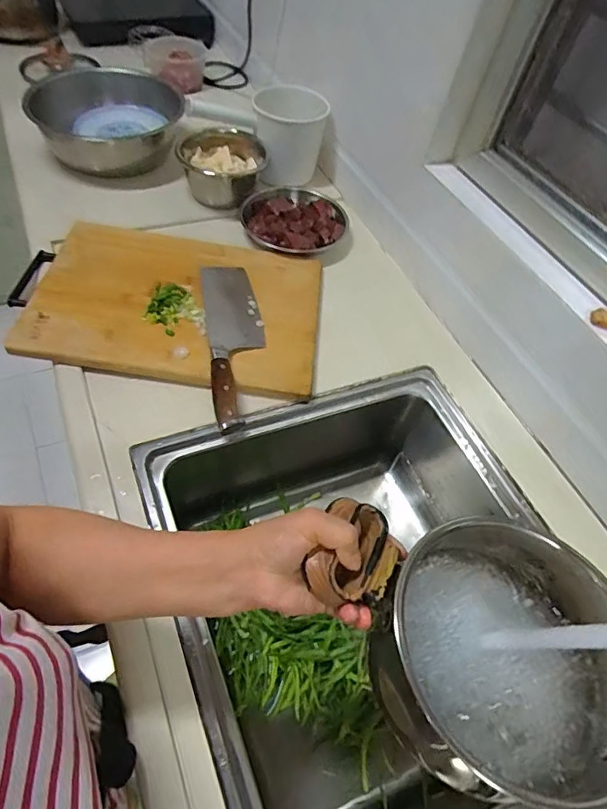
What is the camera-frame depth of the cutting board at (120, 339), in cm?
71.5
